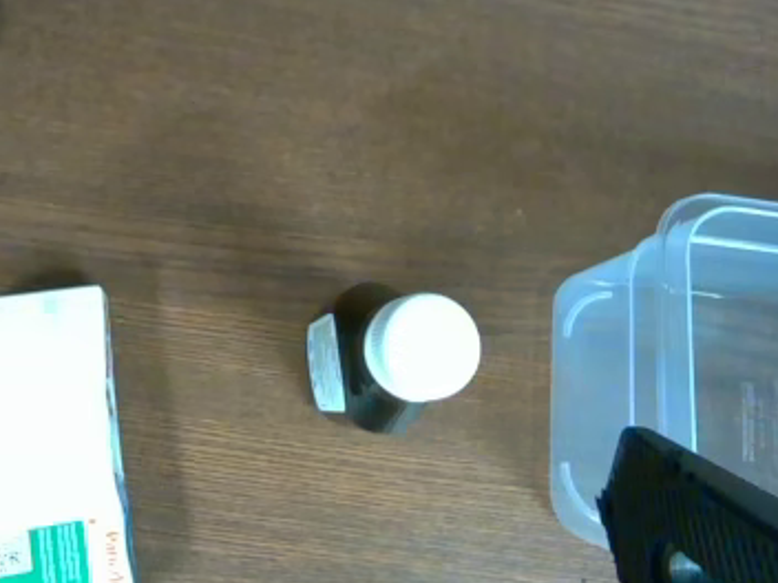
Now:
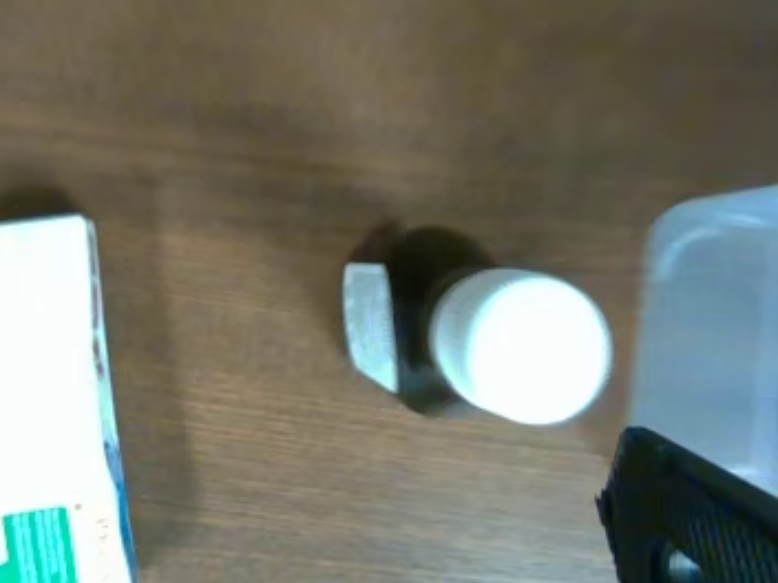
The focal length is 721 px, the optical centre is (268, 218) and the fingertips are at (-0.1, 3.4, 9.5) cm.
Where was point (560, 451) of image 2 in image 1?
[495, 485]
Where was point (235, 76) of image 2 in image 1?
[218, 182]
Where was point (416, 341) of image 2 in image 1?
[354, 366]
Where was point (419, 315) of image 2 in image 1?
[357, 342]
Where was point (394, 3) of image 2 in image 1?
[340, 125]
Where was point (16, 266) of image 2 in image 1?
[48, 324]
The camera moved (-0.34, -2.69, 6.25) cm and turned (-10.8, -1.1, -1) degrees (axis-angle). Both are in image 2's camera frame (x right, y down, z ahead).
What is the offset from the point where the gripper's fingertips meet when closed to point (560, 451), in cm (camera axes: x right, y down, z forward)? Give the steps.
In image 1: (495, 485)
Lens distortion: small
With the camera's turn undone = (495, 485) rotated by (10.8, 1.1, 1) degrees = (495, 344)
Disparity in y = 344 - 451 = -107 px
Pixels from centre = 344 - 218 = 126 px
Depth = (focal length * move down - pixels from centre * move ahead) / disparity = (721 * (-2.69) - 126 * 6.25) / (-107) = (-1939.49 - 787.5) / (-107) = -2726.99 / (-107) = 25.5 cm
Right of the camera = (x - centre x) * depth / focal length = (560 - 268) * 25.5 / 721 = 10.3 cm
Down from the camera = (y - centre y) * depth / focal length = (451 - 218) * 25.5 / 721 = 8.2 cm
From the fingertips = (right, down, depth) - fingertips = (10.3, 8.2, 25.5) - (-0.1, 3.4, 9.5) = (10.4, 4.8, 16.0) cm
Between the fingers? no
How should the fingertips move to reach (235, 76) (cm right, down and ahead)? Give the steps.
In image 1: (218, 182)
Lens distortion: small
With the camera's turn undone = (218, 182) rotated by (10.8, 1.1, 1) degrees = (233, 42)
Disparity in y = 42 - 76 = -34 px
Pixels from centre = 42 - 218 = -176 px
Depth = (focal length * move down - pixels from centre * move ahead) / disparity = (721 * (-2.69) - (-176) * 6.25) / (-34) = (-1939.49 - (-1100)) / (-34) = -839.49 / (-34) = 24.7 cm
Right of the camera = (x - centre x) * depth / focal length = (235 - 268) * 24.7 / 721 = -1.1 cm
Down from the camera = (y - centre y) * depth / focal length = (76 - 218) * 24.7 / 721 = -4.9 cm
From the fingertips = (right, down, depth) - fingertips = (-1.1, -4.9, 24.7) - (-0.1, 3.4, 9.5) = (-1.0, -8.3, 15.2) cm
Between the fingers? no
